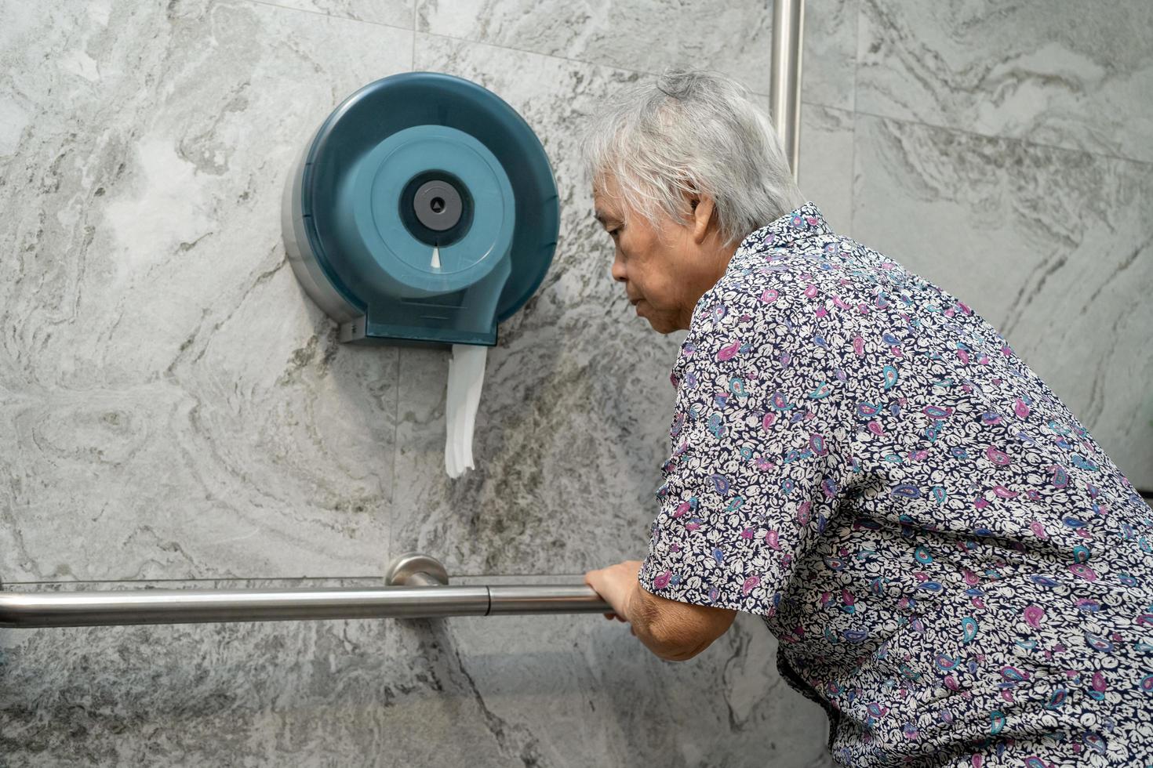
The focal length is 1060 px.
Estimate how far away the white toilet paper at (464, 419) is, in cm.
121.9
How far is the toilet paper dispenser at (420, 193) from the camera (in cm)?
112.0
